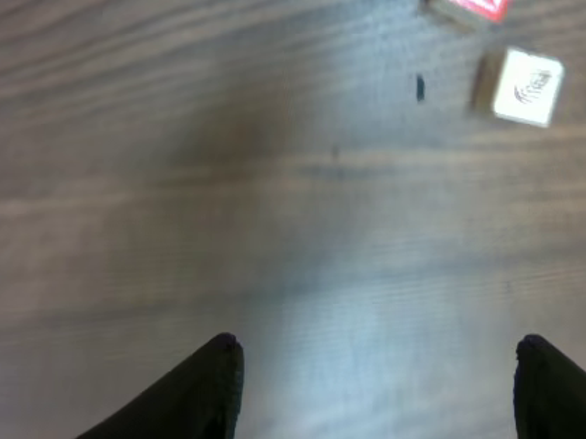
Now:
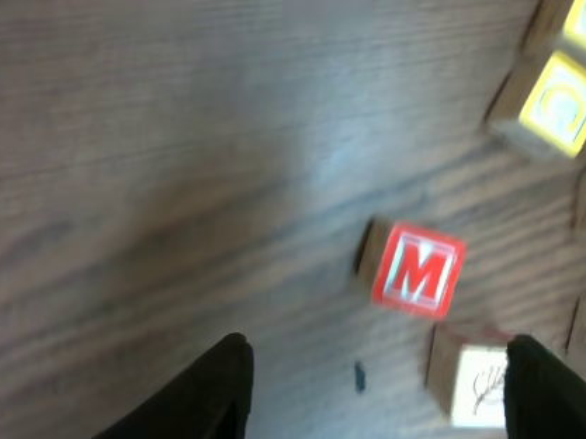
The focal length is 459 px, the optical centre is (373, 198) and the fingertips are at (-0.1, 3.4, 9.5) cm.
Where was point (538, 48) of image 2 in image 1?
out of view
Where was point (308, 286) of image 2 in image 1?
[386, 2]
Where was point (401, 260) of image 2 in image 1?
out of view
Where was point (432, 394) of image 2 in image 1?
[477, 110]
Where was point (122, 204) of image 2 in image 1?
out of view
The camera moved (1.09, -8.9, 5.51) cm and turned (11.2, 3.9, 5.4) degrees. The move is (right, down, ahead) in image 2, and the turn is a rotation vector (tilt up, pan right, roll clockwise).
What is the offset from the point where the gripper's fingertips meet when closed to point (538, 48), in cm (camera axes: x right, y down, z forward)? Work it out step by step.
Match in image 1: out of view, so can't triangulate
Depth ≈ 19.1 cm
Right of the camera = (x − centre x) × depth / focal length = (538 − 373) × 19.1 / 459 = 6.9 cm
Down from the camera = (y − centre y) × depth / focal length = (48 − 198) × 19.1 / 459 = -6.2 cm
From the fingertips = (right, down, depth) − fingertips = (6.9, -6.2, 19.1) − (-0.1, 3.4, 9.5) = (7.0, -9.6, 9.6) cm
If I closed now, would that point be between the fingertips? no
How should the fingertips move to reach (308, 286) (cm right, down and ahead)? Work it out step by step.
Match in image 1: (386, 2)
Lens distortion: small
With the camera's turn undone = (386, 2) rotated by (-11.2, -3.9, -5.4) degrees = (341, 102)
Parallax in y = 102 − 286 = -184 px
Pixels from centre = 102 − 198 = -96 px
Depth = (focal length × move down − pixels from centre × move ahead) / parallax = (459 × (-8.9) − (-96) × 5.51) / (-184) = (-4085.1 − (-528.96)) / (-184) = -3556.14 / (-184) = 19.3 cm
Right of the camera = (x − centre x) × depth / focal length = (308 − 373) × 19.3 / 459 = -2.7 cm
Down from the camera = (y − centre y) × depth / focal length = (286 − 198) × 19.3 / 459 = 3.7 cm
From the fingertips = (right, down, depth) − fingertips = (-2.7, 3.7, 19.3) − (-0.1, 3.4, 9.5) = (-2.6, 0.3, 9.8) cm
If I closed now, would that point be between the fingertips? no
